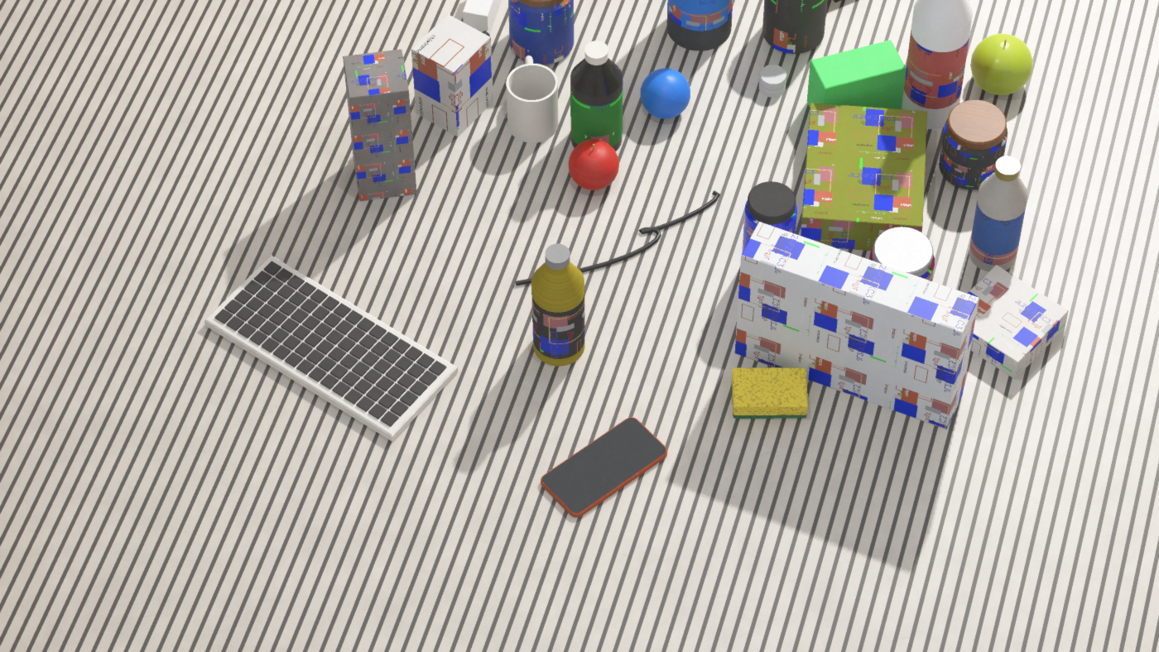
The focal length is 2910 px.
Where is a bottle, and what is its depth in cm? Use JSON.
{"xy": [558, 309], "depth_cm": 352.6}
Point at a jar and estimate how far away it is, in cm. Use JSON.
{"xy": [972, 143], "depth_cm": 371.2}
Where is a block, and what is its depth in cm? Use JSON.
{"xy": [858, 78], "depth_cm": 379.3}
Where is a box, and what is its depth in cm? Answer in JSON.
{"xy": [1012, 321], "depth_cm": 361.3}
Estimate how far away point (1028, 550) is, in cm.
345.2
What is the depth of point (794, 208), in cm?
358.9
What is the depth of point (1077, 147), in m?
3.83
